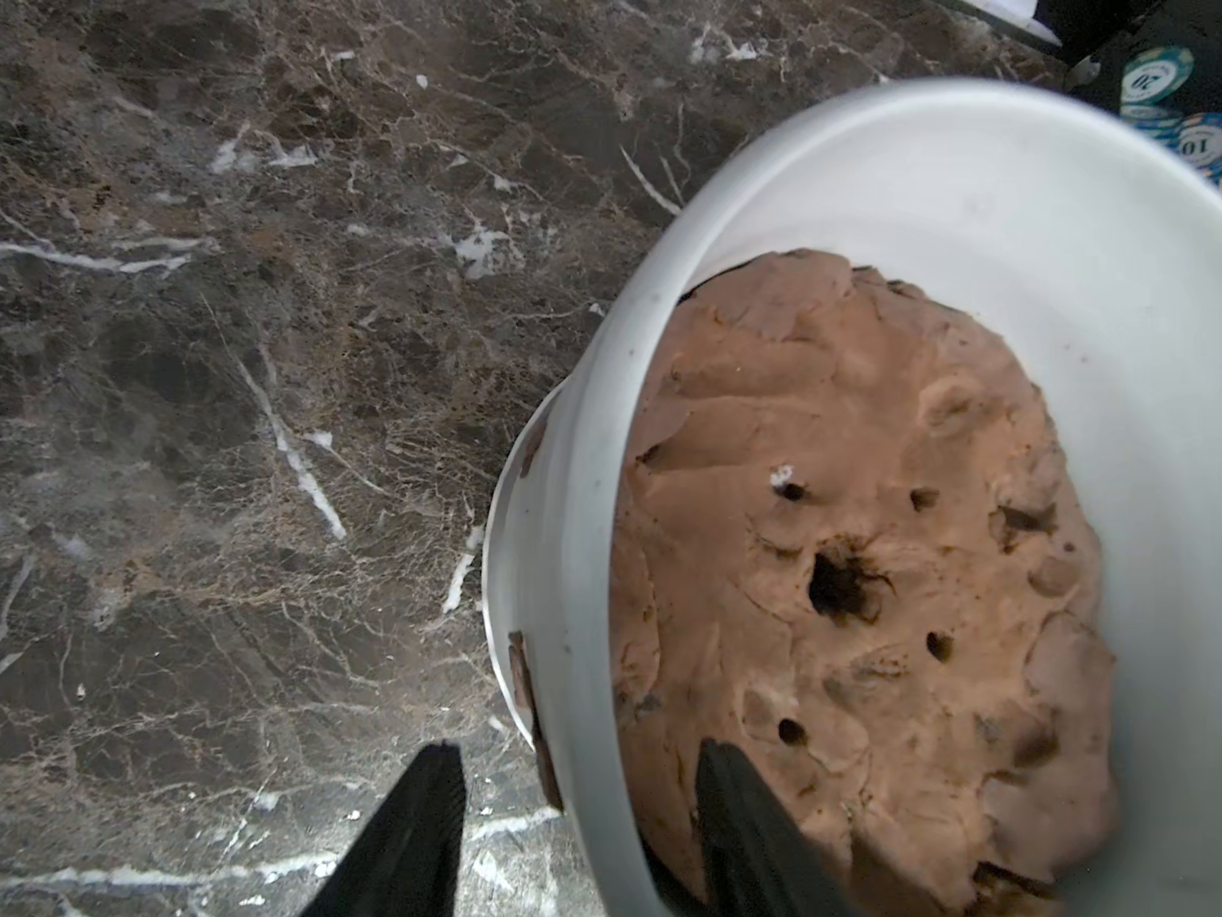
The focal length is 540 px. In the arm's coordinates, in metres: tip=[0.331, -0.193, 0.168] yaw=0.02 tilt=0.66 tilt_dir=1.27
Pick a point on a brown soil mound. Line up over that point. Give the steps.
Brown soil mound: pixel (859, 538)
Spot straight below the gripper: (578, 765)
Error right in the image ≈ 0.091 m
Error up in the image ≈ 0.038 m
Image right, in the arm's axes = (cos(yaw), sin(yaw)) = (cos(0.02), sin(0.02)) = (1.000, 0.020)
Image up, in the arm's axes = (-sin(yaw), cos(yaw)) = (-0.020, 1.000)
Move = error right × image right + error up × image up = 0.091 × (1.000, 0.020) + 0.038 × (-0.020, 1.000) = (0.090, 0.040) m
Target = tip + move = (0.331, -0.193) + (0.090, 0.040) = (0.421, -0.153) m
Length of the move = √(0.090² + 0.040²) = 0.098 m
Lined up before moving (within 0.02 m)? 0.098 ≥ 0.02, so no
